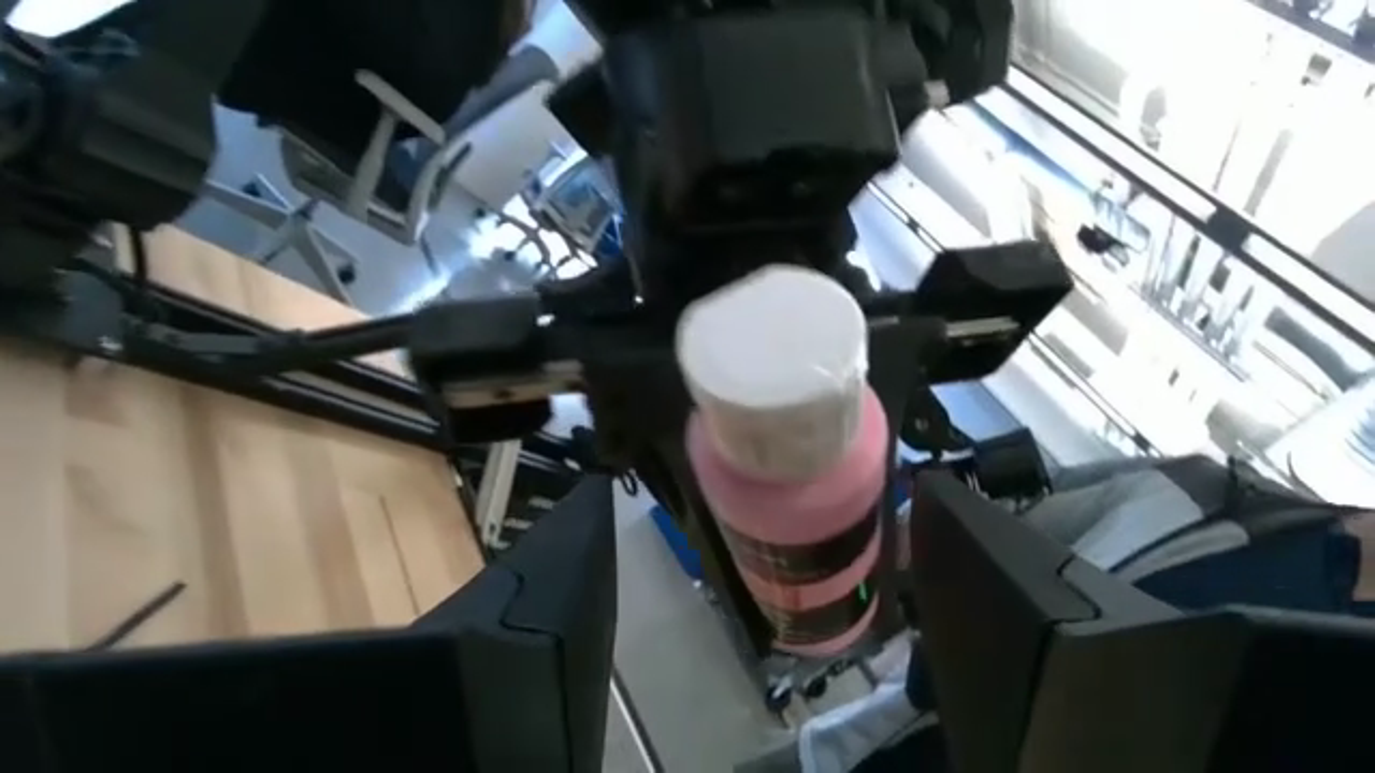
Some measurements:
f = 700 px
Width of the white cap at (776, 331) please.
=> approx. 0.025 m
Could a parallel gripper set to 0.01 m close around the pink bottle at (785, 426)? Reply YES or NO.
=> NO
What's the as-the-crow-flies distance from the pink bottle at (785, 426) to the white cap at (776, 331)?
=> approx. 0.013 m
